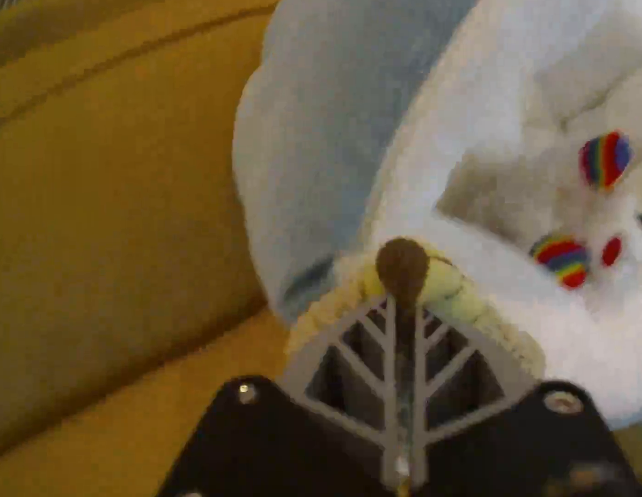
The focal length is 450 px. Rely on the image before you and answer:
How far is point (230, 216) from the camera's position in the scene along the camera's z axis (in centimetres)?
41.5

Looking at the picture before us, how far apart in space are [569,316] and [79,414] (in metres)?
0.395

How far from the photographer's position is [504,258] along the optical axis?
20.7 centimetres

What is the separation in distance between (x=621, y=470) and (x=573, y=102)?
0.477 m

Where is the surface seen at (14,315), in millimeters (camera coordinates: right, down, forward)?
(-253, 59, 376)

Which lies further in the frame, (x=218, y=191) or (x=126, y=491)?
(x=218, y=191)

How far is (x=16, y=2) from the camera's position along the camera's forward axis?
18.65 inches

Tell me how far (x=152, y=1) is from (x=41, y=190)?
292 millimetres

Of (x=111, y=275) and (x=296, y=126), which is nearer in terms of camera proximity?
(x=296, y=126)

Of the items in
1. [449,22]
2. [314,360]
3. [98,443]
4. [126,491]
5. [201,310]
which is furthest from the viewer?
[201,310]

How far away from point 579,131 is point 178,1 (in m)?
0.439

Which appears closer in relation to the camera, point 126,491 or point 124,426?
point 126,491

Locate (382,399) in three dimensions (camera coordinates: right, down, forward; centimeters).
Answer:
(1.1, 2.8, 8.5)

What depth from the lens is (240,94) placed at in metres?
0.406

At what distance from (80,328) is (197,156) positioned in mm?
175

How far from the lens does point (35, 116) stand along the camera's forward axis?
0.367 metres

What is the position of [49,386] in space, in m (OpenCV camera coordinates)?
(-0.235, 0.121, 0.396)

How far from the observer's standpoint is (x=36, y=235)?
0.370 metres

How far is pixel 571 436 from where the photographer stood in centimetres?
6.5

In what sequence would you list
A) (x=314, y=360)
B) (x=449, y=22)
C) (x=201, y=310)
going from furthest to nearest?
1. (x=201, y=310)
2. (x=449, y=22)
3. (x=314, y=360)

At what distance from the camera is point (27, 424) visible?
39.7 centimetres

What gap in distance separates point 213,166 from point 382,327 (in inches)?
12.89

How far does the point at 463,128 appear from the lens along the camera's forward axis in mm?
161
